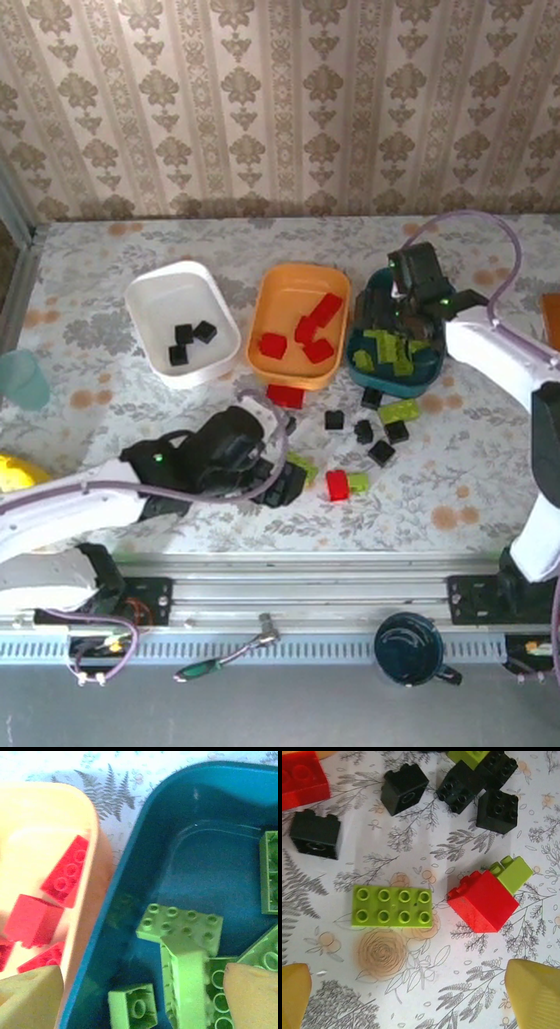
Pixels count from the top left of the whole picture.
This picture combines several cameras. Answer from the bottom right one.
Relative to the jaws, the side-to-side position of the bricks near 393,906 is 1.0 centimeters to the left.
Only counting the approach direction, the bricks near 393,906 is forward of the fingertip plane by 8.3 centimeters.
